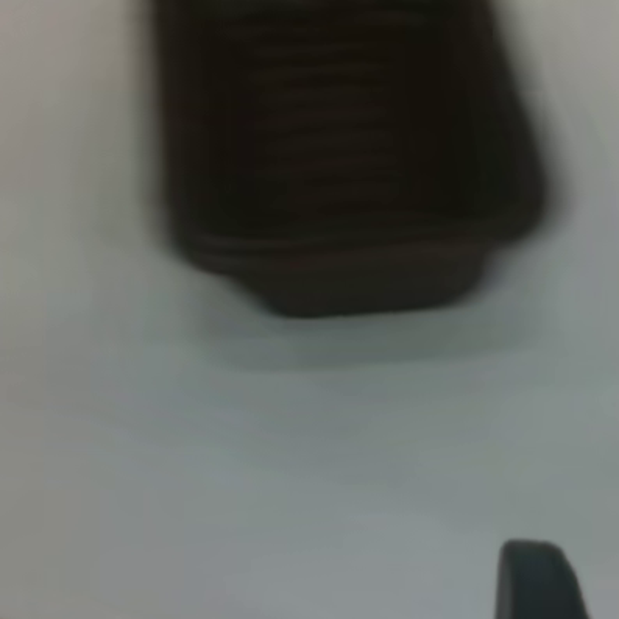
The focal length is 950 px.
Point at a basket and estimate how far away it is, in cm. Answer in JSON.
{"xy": [345, 265], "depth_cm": 44.4}
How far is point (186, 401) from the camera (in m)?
0.516
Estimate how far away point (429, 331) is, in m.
0.535
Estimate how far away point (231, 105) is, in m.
0.595
